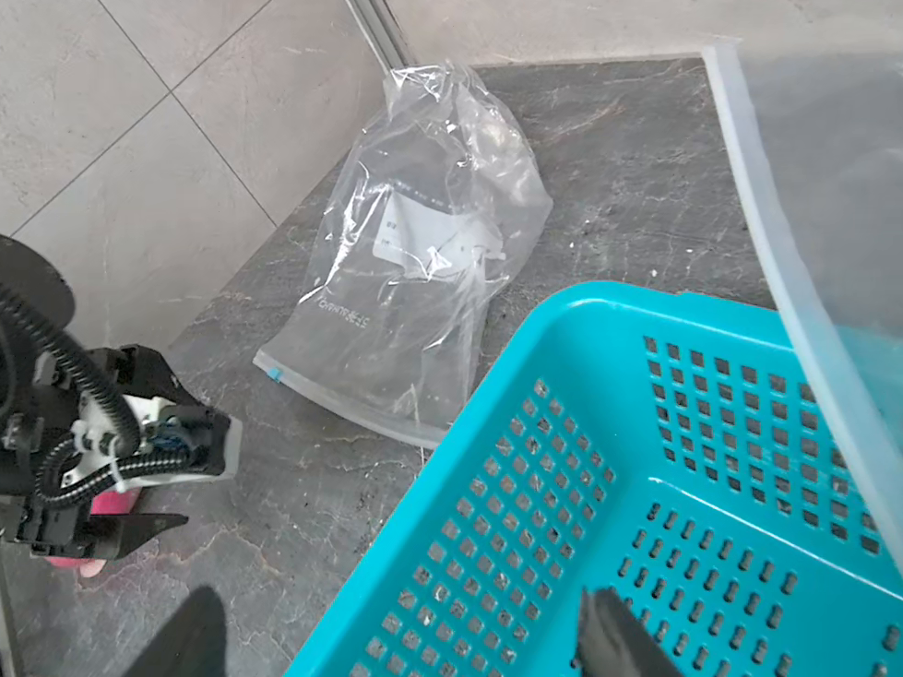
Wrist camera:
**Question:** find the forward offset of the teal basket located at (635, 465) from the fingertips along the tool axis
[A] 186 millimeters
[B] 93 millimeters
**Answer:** A

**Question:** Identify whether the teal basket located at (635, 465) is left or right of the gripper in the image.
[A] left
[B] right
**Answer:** B

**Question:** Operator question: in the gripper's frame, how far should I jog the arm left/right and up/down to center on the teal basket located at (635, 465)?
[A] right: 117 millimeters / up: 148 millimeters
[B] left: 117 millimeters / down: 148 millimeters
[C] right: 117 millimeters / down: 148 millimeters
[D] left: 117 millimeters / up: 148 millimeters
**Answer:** C

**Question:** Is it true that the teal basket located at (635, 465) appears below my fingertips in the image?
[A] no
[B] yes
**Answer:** A

